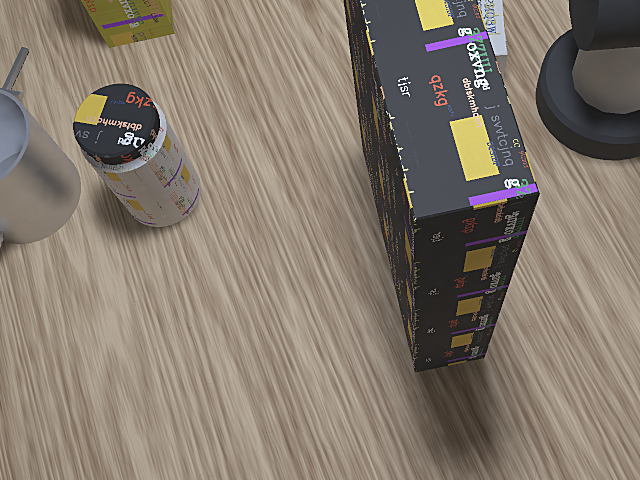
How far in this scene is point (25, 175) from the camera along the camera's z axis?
1.976ft

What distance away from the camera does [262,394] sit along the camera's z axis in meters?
0.60

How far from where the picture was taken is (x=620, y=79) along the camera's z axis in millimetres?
579

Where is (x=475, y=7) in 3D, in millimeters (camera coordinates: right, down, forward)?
(71, -106, 365)

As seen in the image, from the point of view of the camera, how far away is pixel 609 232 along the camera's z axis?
622 mm

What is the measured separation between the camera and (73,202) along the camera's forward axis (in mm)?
676

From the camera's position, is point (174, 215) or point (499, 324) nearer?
point (499, 324)

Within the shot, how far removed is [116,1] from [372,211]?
0.933 ft

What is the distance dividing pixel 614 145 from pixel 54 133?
1.552 ft

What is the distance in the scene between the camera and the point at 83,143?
0.56m

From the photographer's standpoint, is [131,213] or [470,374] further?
[131,213]

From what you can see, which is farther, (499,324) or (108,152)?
(499,324)

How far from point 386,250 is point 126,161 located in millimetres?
210

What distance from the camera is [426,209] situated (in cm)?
33.1

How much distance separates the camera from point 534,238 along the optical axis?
0.63 meters

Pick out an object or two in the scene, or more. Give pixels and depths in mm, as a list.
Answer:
- hex key (15, 74): 735 mm

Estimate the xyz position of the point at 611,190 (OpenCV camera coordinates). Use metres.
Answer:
(0.231, -0.039, 0.635)

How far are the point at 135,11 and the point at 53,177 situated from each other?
171 mm
